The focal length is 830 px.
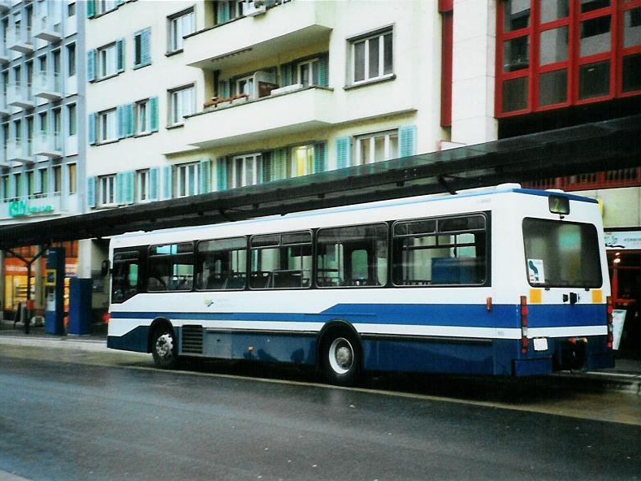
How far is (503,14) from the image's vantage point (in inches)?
815

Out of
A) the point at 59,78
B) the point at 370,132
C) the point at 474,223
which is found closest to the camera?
the point at 474,223

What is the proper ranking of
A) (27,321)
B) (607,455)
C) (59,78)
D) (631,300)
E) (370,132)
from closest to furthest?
(607,455), (631,300), (370,132), (27,321), (59,78)

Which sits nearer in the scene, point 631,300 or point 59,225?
point 631,300

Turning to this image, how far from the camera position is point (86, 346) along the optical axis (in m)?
25.1

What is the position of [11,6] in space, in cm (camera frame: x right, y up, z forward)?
(-1749, 1324, 4752)

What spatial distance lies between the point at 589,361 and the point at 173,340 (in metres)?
8.92

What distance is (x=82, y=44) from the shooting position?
40547mm

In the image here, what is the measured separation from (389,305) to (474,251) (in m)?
1.80

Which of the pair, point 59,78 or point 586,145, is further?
point 59,78

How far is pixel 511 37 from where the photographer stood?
67.3ft

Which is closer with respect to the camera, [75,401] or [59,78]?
[75,401]

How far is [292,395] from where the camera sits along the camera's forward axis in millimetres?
12345

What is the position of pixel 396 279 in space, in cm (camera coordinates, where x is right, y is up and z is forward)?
(114, -60, 1258)

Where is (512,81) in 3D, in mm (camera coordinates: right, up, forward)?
(4714, 3905, 20407)

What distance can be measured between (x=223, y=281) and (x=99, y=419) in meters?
6.14

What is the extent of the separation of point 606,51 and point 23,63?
36743mm

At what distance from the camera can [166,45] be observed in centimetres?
3436

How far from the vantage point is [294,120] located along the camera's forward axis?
2589cm

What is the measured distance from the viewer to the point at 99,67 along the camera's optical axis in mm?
39120

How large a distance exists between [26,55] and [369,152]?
94.5ft

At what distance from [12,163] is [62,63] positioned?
8178 millimetres

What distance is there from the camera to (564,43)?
62.8ft
